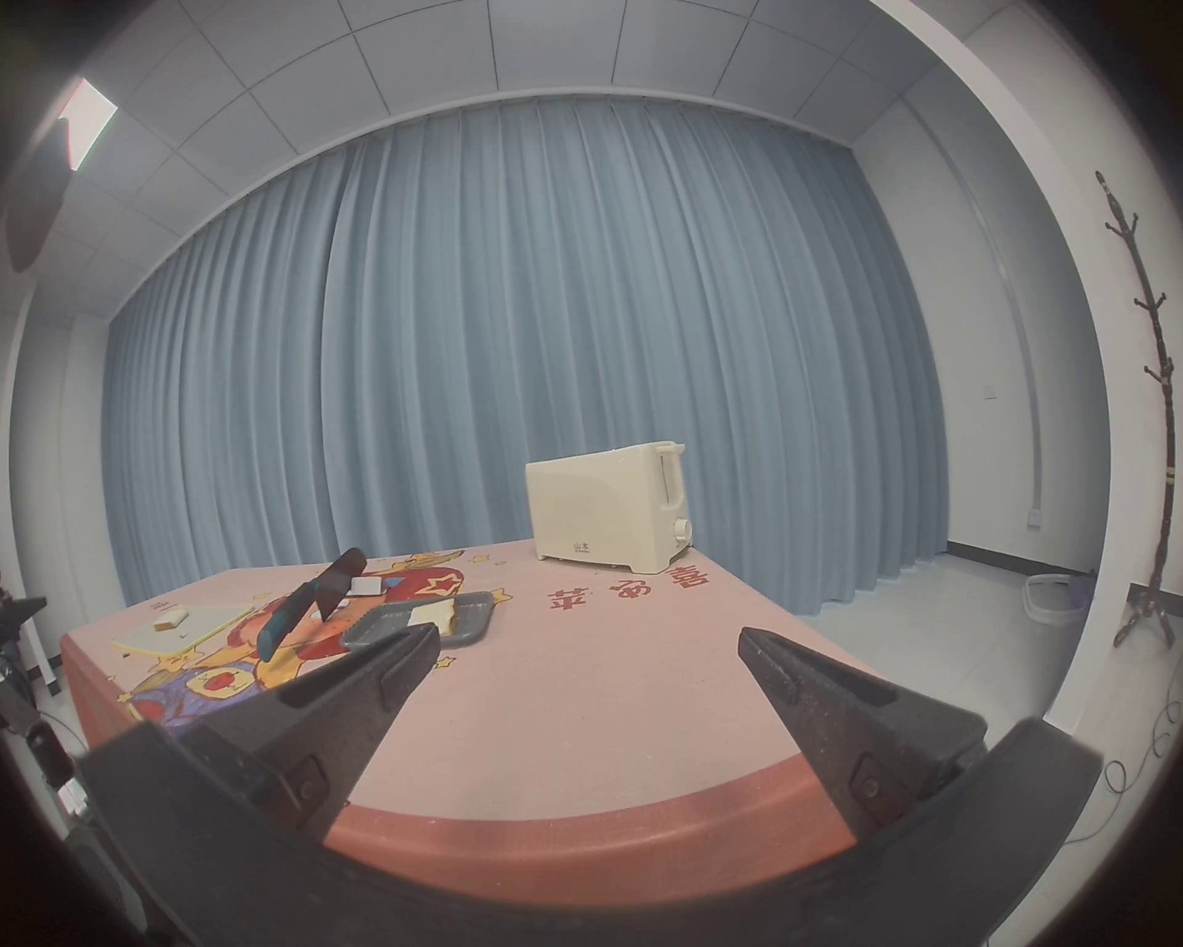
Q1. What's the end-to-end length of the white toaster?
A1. 0.236 meters

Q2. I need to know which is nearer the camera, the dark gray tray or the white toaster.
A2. The dark gray tray

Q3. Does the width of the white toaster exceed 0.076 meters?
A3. Yep

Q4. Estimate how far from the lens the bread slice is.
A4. 0.313 meters

